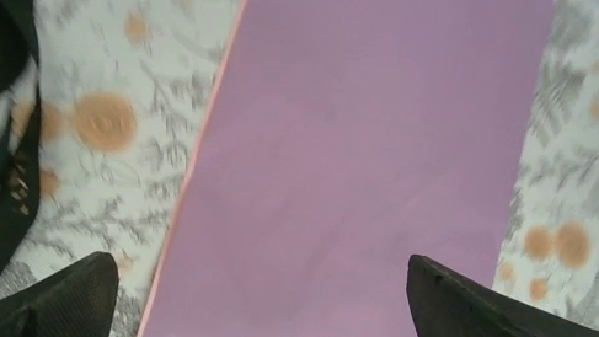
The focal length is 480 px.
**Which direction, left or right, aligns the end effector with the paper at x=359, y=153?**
From what I can see, right.

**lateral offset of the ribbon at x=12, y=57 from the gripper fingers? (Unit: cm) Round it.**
From here, 15 cm left.

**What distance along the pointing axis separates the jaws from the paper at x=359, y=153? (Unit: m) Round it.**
0.18 m more.

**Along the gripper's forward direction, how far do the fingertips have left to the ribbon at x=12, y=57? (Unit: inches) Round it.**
7 in ahead.

